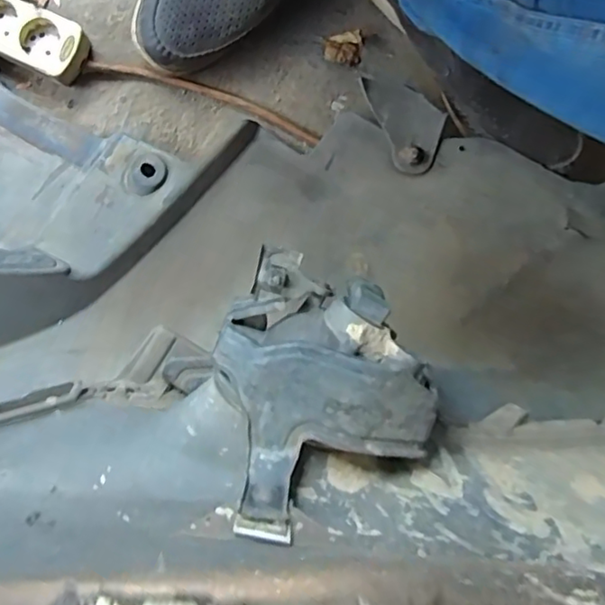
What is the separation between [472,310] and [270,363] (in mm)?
224

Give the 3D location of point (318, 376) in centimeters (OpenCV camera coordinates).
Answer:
(0.4, 3.6, 35.6)

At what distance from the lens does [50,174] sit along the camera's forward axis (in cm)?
49.1

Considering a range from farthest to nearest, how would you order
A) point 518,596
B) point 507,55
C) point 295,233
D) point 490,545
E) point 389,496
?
1. point 295,233
2. point 507,55
3. point 389,496
4. point 490,545
5. point 518,596

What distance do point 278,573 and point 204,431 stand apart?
10.6 centimetres

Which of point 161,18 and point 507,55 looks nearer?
point 507,55

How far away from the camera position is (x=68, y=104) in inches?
20.22

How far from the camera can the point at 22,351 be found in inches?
18.68

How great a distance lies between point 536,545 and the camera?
0.353 meters

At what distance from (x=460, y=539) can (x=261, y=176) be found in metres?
0.317

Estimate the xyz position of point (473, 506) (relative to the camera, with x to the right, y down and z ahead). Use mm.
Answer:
(83, 100, 379)

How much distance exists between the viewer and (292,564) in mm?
316

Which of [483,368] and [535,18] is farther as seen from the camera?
[483,368]

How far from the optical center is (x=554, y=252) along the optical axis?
52.7 cm

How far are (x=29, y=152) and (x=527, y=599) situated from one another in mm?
449

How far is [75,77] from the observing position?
504mm

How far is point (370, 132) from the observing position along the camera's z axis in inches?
22.12

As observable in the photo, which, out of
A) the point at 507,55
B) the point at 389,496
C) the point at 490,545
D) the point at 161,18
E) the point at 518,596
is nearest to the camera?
the point at 518,596

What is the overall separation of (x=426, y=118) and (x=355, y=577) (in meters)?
0.379

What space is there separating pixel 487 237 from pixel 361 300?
21.0cm

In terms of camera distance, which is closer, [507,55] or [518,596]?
[518,596]

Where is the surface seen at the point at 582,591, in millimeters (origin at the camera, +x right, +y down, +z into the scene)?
(99, 102, 288)

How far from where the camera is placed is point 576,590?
11.39 inches
